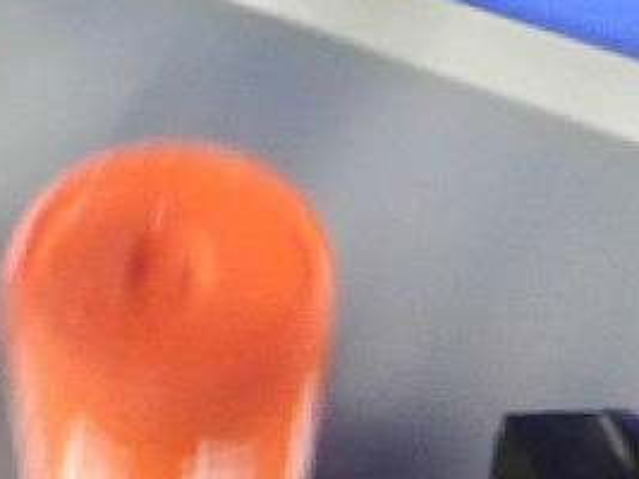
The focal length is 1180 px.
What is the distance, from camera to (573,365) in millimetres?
254

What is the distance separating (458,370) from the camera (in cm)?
25.1

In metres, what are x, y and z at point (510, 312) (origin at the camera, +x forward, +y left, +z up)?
(0.261, -0.040, -0.015)

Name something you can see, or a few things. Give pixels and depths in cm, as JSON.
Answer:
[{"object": "capacitor", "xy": [163, 379], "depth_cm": 15.8}]

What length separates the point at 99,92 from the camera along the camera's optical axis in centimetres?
29.4

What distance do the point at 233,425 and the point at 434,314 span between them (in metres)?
0.10

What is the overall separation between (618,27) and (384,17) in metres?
0.06

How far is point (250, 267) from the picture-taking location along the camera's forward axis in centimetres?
17.1

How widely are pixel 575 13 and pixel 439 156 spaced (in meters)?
0.05

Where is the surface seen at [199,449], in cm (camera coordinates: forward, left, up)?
(16.5, 1.7, -2.9)

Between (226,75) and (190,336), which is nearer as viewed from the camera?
(190,336)

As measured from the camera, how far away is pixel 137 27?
1.020ft

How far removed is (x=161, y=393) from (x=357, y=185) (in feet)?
0.43

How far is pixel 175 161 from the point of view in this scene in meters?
0.18

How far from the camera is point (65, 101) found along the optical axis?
11.48 inches

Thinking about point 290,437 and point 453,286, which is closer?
point 290,437

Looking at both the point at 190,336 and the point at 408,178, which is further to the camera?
the point at 408,178

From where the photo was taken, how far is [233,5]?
0.32 meters
